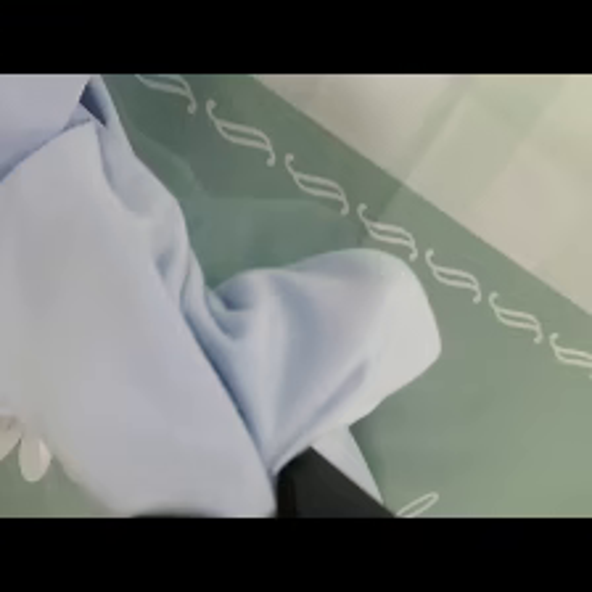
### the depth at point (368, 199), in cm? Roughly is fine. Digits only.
24

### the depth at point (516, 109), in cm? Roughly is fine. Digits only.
24

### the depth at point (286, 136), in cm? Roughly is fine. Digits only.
23

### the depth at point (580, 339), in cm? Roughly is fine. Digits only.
27

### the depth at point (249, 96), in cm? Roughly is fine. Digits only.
22

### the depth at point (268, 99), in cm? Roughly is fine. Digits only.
22

